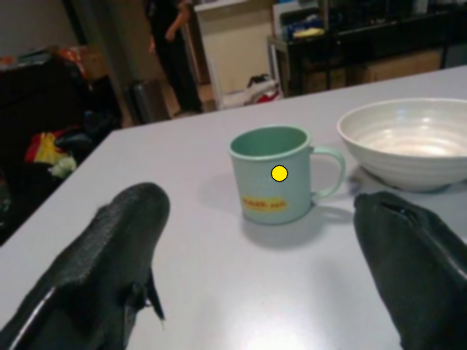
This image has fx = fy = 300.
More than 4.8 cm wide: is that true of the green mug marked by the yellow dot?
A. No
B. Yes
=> B
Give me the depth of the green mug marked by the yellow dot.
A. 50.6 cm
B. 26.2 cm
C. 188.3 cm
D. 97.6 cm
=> B
